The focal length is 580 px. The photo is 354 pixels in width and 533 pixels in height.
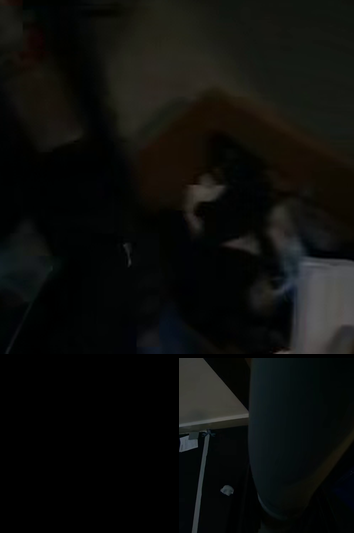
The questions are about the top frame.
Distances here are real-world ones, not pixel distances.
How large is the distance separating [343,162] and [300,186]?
0.336 ft

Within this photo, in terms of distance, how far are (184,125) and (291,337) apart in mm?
342

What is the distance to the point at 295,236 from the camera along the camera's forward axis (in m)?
0.73

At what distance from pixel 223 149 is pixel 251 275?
227mm

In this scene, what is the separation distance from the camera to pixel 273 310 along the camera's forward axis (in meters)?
0.71

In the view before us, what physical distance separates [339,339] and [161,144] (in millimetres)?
365

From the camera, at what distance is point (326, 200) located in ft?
2.58

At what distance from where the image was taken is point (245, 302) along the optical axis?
2.386ft

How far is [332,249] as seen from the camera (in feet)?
2.40

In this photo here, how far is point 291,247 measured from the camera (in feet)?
2.39

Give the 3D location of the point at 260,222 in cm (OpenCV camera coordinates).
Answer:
(11.2, 6.0, 76.3)

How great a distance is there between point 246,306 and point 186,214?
7.46 inches

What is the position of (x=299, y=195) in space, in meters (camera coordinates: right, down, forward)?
(0.169, 0.026, 0.786)

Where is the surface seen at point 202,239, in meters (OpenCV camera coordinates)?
(0.035, 0.084, 0.786)

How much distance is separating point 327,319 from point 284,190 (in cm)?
21.4

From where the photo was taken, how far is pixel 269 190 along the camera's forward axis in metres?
0.82

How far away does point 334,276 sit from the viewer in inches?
26.43

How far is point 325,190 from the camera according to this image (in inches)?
30.76
